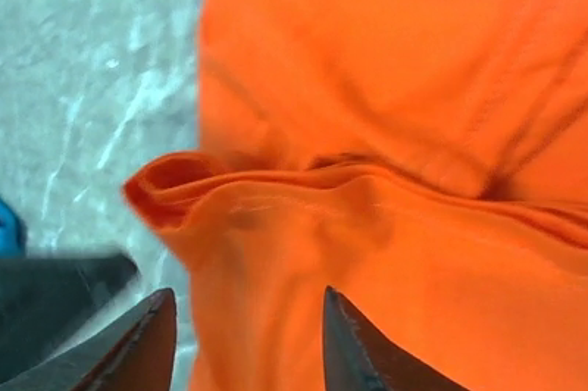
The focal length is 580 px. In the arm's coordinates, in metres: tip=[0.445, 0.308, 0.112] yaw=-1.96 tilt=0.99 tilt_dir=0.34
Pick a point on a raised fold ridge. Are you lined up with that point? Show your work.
Raised fold ridge: pixel (374, 185)
Spot straight below the gripper: (421, 251)
Error right in the image: about -0.010 m
Error up in the image: about 0.023 m
Image right, in the arm's axes = (cos(yaw), sin(yaw)) = (cos(-1.96), sin(-1.96)) = (-0.379, -0.925)
Image up, in the arm's axes = (-sin(yaw), cos(yaw)) = (0.925, -0.379)
Move = error right * image right + error up * image up = -0.010 * (-0.379, -0.925) + 0.023 * (0.925, -0.379) = (0.025, 0.001) m
New position = tip + move = (0.445, 0.308) + (0.025, 0.001) = (0.470, 0.309) m
Distance to move = sqrt(0.025^2 + 0.001^2) = 0.025 m
Lined up (within 0.02 m)? 0.025 >= 0.02, so no
